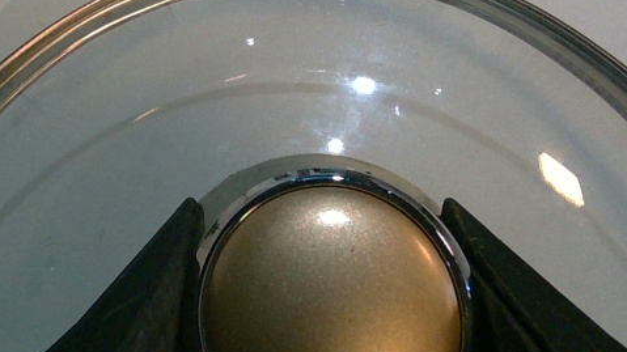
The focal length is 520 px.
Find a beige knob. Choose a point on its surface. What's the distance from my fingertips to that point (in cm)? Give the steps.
Where the fingertips would meet: at (315, 215), depth ≈ 10.2 cm
Beige knob: at (330, 306), depth ≈ 7.7 cm
Ahead = object depth − fingertip depth = 7.7 − 10.2 = -2.5 cm
Right of the fingertips ≈ 0.0 cm
Down from the fingertips ≈ 0.8 cm
Straight-line distance = √(ahead² + right² + down²) = √((-2.5)² + 0.0² + 0.8²) = 2.6 cm
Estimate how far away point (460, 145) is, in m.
0.177
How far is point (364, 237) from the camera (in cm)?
8.2
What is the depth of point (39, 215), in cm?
17.5
